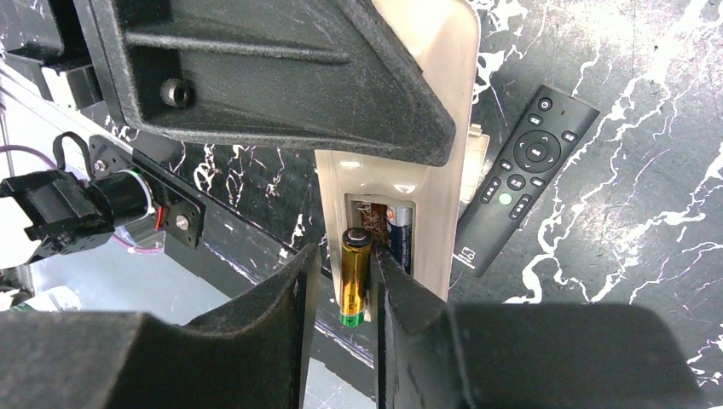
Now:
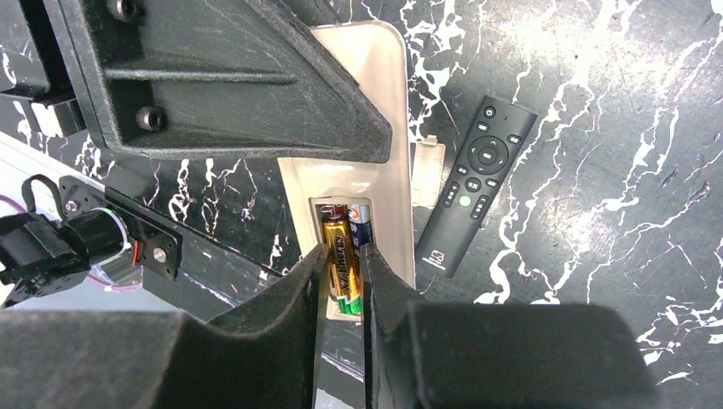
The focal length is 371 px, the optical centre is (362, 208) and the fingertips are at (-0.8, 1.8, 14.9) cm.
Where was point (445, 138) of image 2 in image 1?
[490, 129]
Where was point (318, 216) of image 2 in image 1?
[353, 212]
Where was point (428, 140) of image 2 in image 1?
[472, 129]
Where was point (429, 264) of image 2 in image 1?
[457, 261]
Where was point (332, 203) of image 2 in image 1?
[370, 201]
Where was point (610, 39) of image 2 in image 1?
[702, 29]
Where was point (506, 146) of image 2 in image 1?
[559, 143]
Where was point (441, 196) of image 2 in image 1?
[479, 191]
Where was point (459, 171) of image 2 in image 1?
[503, 166]
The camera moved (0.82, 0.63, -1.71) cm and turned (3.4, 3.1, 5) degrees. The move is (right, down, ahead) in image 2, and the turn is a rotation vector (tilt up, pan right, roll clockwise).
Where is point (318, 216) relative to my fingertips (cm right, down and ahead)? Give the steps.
Match in image 1: (353, 212)
Lens distortion: small
Corrected for the turn = (353, 212) rotated by (-3.4, -3.1, -5) degrees = (334, 236)
Parallax in y = 236 - 216 = 20 px
Pixels from centre = 236 - 208 = 28 px
Depth = (focal length * move down - pixels from centre * move ahead) / parallax = (371 * 0.63 - 28 * (-1.71)) / 20 = (233.73 - (-47.88)) / 20 = 281.61 / 20 = 14.1 cm
Right of the camera = (x - centre x) * depth / focal length = (318 - 362) * 14.1 / 371 = -1.7 cm
Down from the camera = (y - centre y) * depth / focal length = (216 - 208) * 14.1 / 371 = 0.3 cm
Offset = (right, down, depth) - fingertips = (-1.7, 0.3, 14.1) - (-0.8, 1.8, 14.9) = (-0.9, -1.5, -0.8) cm
Between the fingers? maybe
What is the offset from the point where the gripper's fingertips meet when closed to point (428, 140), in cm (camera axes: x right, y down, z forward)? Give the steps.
Match in image 1: (472, 129)
Lens distortion: small
Corrected for the turn = (472, 129) rotated by (-3.4, -3.1, -5) degrees = (443, 145)
Parallax in x = 443 - 428 = 15 px
Pixels from centre = 443 - 362 = 81 px
Depth = (focal length * move right - pixels from centre * move ahead) / parallax = (371 * 0.82 - 81 * (-1.71)) / 15 = (304.22 - (-138.51)) / 15 = 442.73 / 15 = 29.5 cm
Right of the camera = (x - centre x) * depth / focal length = (428 - 362) * 29.5 / 371 = 5.2 cm
Down from the camera = (y - centre y) * depth / focal length = (140 - 208) * 29.5 / 371 = -5.4 cm
Offset = (right, down, depth) - fingertips = (5.2, -5.4, 29.5) - (-0.8, 1.8, 14.9) = (6.0, -7.2, 14.6) cm
Between the fingers? no
